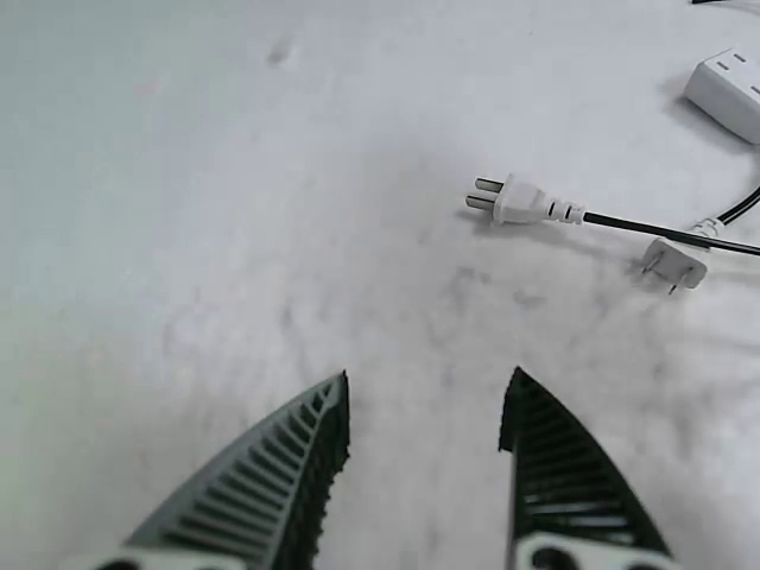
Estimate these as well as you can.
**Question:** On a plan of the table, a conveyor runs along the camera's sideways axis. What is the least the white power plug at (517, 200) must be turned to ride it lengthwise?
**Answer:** 31°.

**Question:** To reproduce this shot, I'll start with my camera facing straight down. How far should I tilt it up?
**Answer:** 34°.

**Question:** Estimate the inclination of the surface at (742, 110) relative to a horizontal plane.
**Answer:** 81°.

